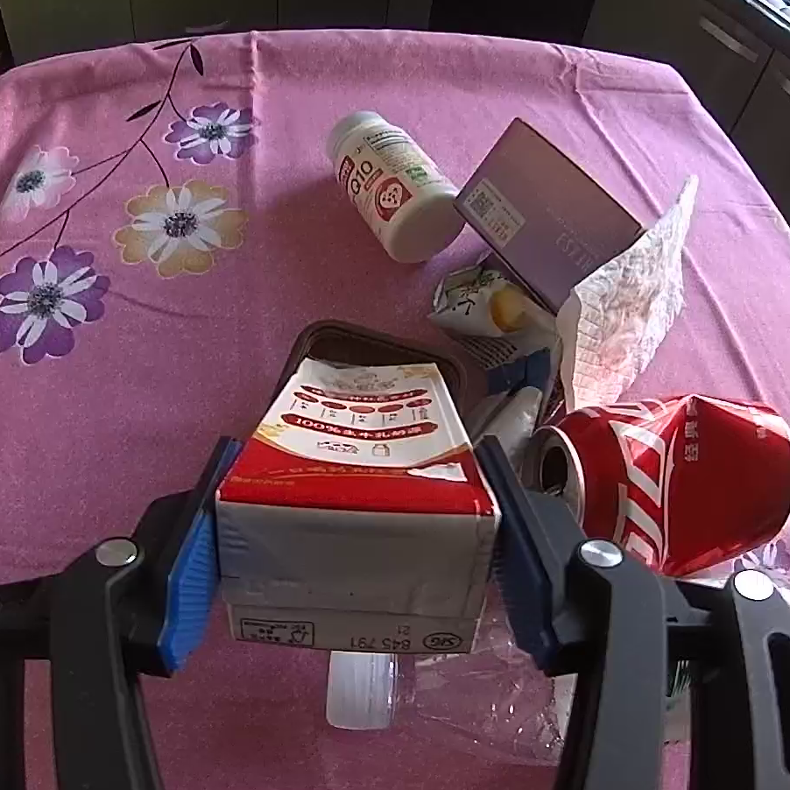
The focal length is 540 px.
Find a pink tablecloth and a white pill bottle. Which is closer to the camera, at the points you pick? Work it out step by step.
Pink tablecloth: pixel (81, 445), depth ~ 20.4 cm
White pill bottle: pixel (391, 186), depth ~ 24.8 cm
Compare the depths: 20.4 < 24.8
Closer to the camera: pink tablecloth
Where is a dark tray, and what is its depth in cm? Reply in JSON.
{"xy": [370, 344], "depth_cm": 21.8}
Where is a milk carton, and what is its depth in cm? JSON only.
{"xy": [356, 489], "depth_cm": 9.5}
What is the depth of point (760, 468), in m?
0.158
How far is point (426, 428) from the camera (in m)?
0.126
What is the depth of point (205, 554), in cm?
8.3
